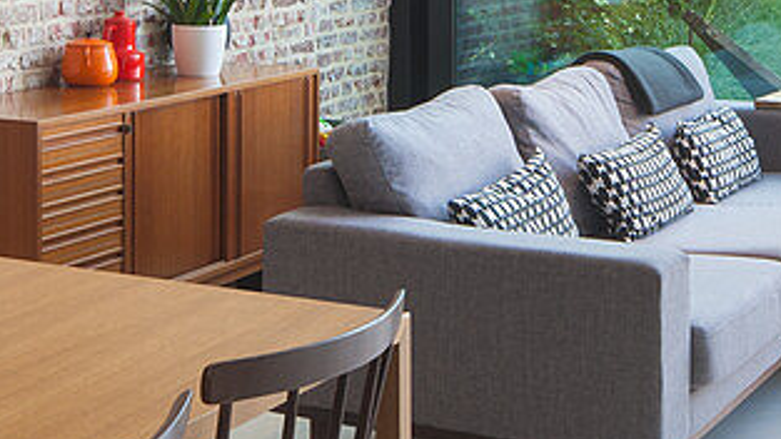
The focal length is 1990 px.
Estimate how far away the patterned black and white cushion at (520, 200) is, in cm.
498.8
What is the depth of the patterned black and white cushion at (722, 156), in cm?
649.6
